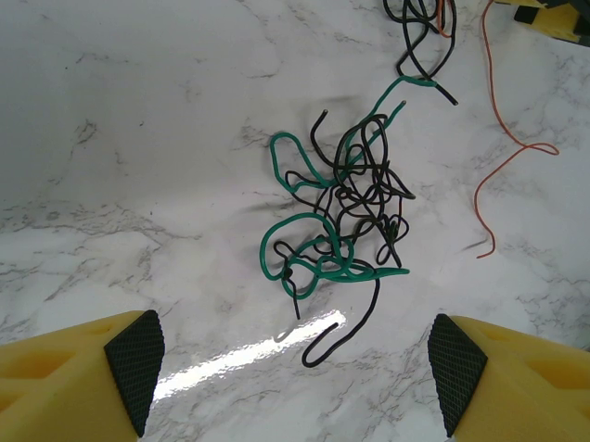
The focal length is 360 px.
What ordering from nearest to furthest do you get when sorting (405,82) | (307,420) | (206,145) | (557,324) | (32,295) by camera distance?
(32,295) < (206,145) < (307,420) < (405,82) < (557,324)

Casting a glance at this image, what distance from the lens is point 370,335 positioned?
0.26m

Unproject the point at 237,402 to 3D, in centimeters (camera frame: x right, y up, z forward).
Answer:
(-3.4, -10.9, 21.5)

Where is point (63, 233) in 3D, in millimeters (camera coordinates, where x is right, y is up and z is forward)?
(-114, -6, 177)

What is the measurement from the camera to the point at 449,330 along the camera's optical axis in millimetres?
88

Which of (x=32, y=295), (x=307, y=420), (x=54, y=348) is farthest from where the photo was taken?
(x=307, y=420)

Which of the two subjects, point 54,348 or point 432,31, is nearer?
point 54,348

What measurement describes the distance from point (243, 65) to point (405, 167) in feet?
0.45

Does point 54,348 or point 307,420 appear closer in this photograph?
point 54,348

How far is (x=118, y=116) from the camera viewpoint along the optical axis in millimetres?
186

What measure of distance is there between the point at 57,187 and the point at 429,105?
0.834 feet

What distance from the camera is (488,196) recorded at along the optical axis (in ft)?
1.01

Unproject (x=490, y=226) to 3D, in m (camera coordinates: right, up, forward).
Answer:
(0.167, -0.005, 0.308)

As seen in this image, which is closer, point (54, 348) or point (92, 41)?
point (54, 348)

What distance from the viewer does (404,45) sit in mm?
267

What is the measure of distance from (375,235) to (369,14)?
157 mm

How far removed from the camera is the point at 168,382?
19.8cm

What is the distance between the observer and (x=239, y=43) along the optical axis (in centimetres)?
21.4

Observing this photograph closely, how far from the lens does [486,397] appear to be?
0.236 feet

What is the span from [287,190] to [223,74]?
7.8 centimetres

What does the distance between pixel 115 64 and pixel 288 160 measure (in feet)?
0.35

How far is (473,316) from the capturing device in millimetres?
300

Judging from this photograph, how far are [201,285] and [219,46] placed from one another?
5.45 inches
